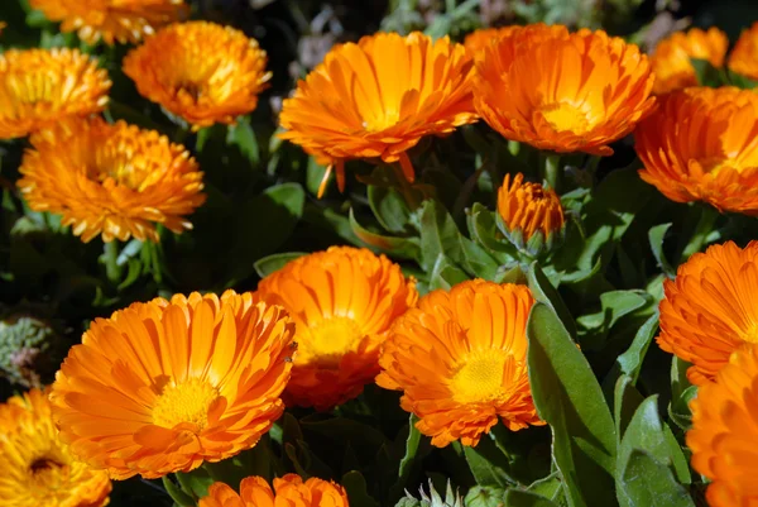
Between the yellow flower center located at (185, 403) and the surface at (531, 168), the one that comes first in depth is the yellow flower center located at (185, 403).
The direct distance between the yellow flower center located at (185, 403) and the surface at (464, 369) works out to 3.0 in.
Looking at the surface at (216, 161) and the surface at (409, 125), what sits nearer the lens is the surface at (409, 125).
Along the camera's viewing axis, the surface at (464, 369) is 14.1 in out.
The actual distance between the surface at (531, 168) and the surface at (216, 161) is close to 5.0 in.
